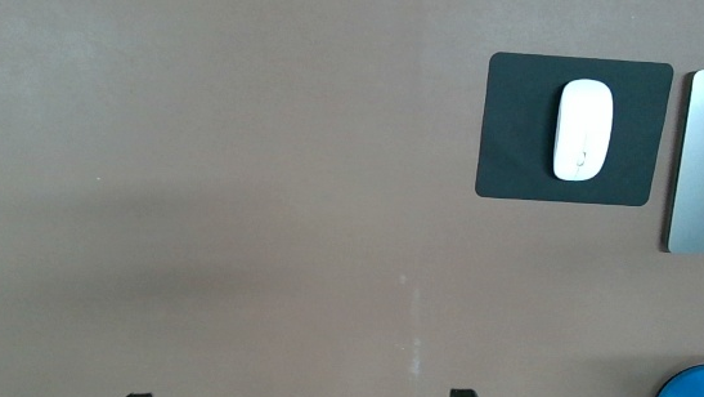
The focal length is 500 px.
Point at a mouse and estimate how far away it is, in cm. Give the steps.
Pixel: (584, 110)
Opposite edges: (578, 181), (589, 79)
Size in pixels = √((589 - 578)² + (181 - 79)²) = 103 px
Actual size ≈ 11.2 cm
Distance = focal length × actual size / size in pixels = 500 × 11.2 / 103 = 54.4 cm
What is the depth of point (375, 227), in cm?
59.0
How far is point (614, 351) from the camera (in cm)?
62.7
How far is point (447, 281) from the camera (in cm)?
60.6
